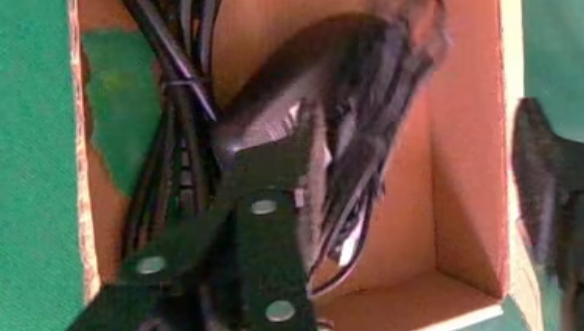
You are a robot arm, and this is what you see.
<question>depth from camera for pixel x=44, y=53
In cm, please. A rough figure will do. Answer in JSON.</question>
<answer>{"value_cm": 27}</answer>
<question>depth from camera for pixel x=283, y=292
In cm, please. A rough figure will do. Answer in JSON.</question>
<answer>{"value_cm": 10}</answer>
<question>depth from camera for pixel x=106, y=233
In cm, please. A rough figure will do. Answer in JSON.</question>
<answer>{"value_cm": 28}</answer>
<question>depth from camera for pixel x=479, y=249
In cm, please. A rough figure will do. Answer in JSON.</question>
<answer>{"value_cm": 33}</answer>
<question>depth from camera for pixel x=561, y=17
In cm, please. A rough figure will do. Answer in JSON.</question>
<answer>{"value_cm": 146}</answer>
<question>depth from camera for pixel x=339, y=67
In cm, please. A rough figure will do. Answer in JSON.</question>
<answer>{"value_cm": 28}</answer>
